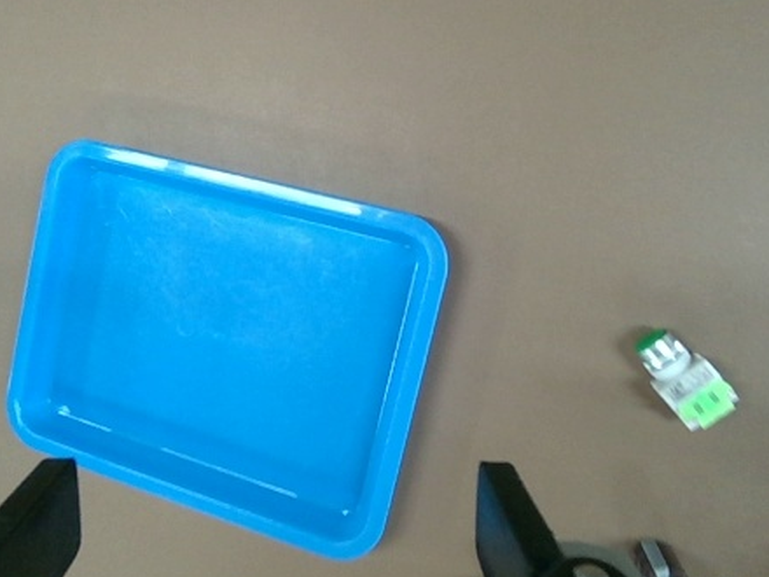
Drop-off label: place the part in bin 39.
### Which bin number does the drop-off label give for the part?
The label says the part goes in bin 39.

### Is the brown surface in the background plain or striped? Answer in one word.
Plain

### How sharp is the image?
The image is slightly soft and grainy, with fine details hard to make out.

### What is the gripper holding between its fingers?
The gripper isn't holding anything between its fingers.

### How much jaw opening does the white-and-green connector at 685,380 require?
About 3.7 centimetres.

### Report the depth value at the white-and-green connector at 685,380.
It's about 43.6 centimetres away.

